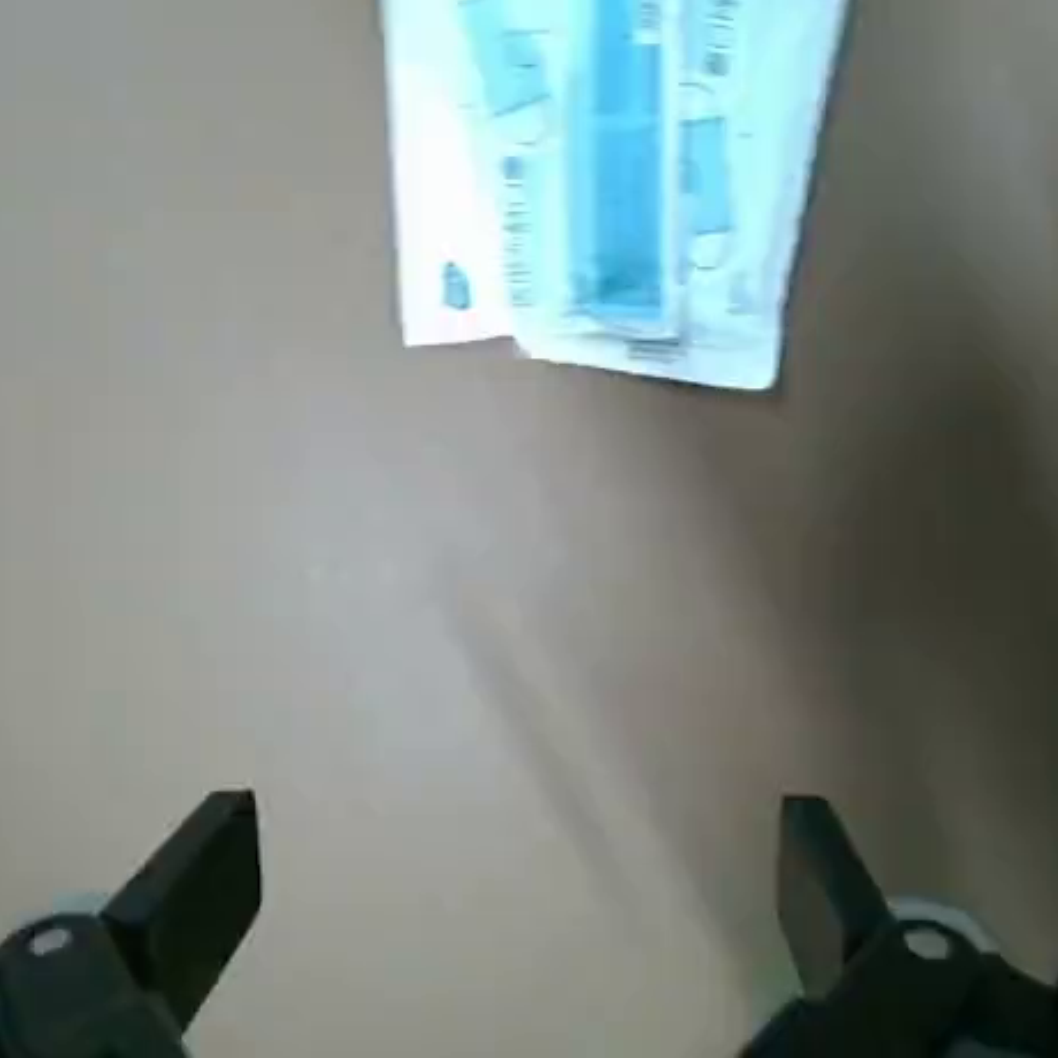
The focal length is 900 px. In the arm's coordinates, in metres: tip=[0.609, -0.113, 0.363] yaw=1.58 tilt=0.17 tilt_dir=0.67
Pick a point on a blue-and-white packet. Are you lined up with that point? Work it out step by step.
Blue-and-white packet: pixel (608, 162)
Where the gripper would land: (502, 444)
Offset right in the image: about 0.057 m
Offset up in the image: about 0.149 m
Image right, in the arm's axes = (cos(yaw), sin(yaw)) = (cos(1.58), sin(1.58)) = (-0.009, 1.000)
Image up, in the arm's axes = (-sin(yaw), cos(yaw)) = (-1.000, -0.009)
Move = offset right * image right + offset up * image up = 0.057 * (-0.009, 1.000) + 0.149 * (-1.000, -0.009) = (-0.150, 0.056) m
New position = tip + move = (0.609, -0.113) + (-0.150, 0.056) = (0.459, -0.057) m
Length of the move = sqrt((-0.150)^2 + 0.056^2) = 0.160 m
Lined up (within 0.02 m)? 0.160 >= 0.02, so no
